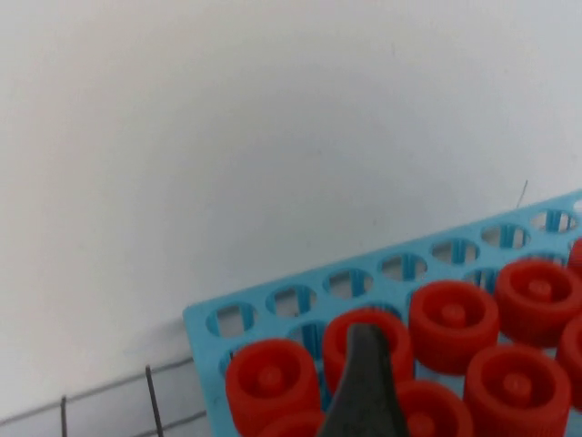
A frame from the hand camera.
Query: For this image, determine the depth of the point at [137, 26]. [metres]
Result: 0.256 m or so.
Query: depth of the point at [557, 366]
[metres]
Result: Roughly 0.168 m from the viewpoint.
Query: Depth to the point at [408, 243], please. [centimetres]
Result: 33.5 cm.
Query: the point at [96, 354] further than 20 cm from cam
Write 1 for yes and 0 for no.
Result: 1
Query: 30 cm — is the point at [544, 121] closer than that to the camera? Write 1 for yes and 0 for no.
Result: 0
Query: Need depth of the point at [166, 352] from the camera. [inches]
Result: It's 13.5 in away.
